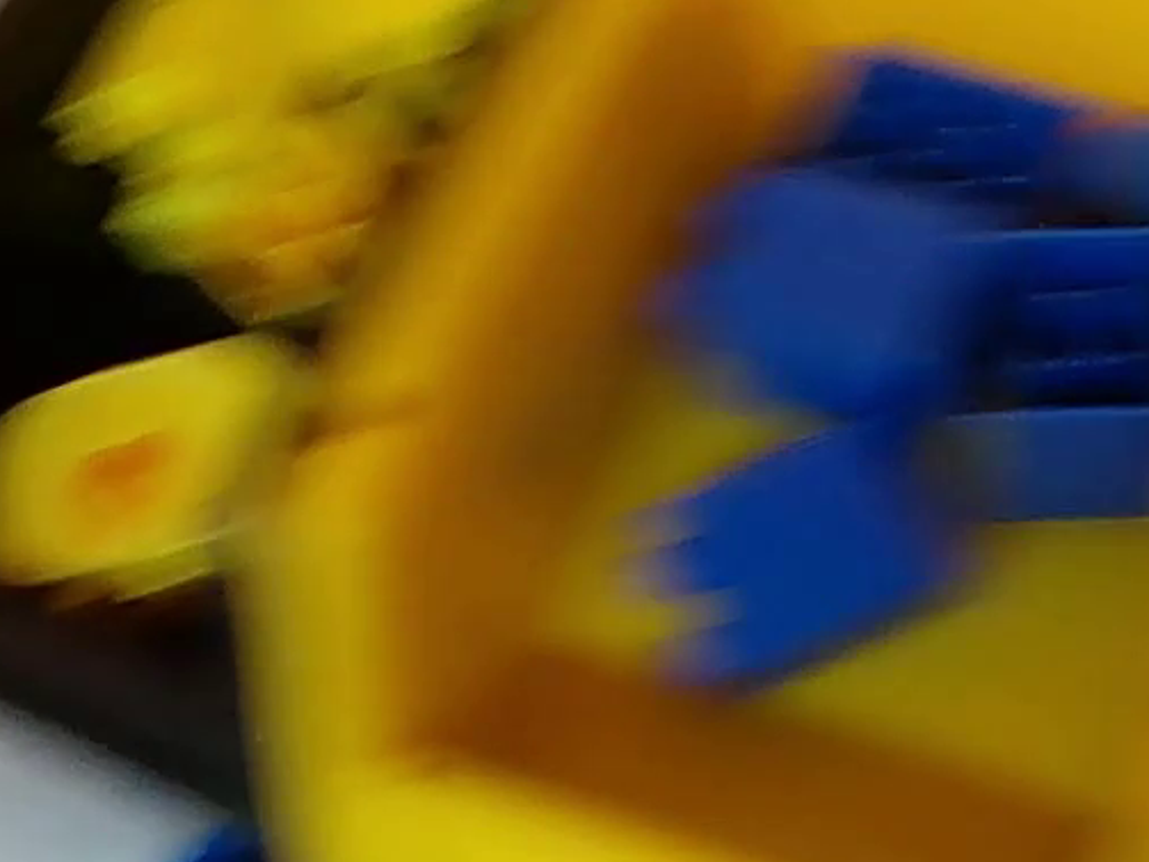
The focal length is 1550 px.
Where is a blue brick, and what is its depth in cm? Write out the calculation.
Position in the image: (812, 545)
Opposite edges: (696, 603), (922, 493)
Size in the image = √((922 − 696)² + (603 − 493)²) = 251 px
Physical size ≈ 3.9 cm
Distance from the camera = focal length × physical size ÷ size in the image = 1550 × 3.9 ÷ 251 = 24.1 cm
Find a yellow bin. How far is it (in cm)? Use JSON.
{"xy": [994, 805], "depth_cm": 23.8}
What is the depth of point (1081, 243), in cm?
22.0
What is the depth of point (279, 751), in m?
0.211
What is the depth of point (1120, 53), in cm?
23.4
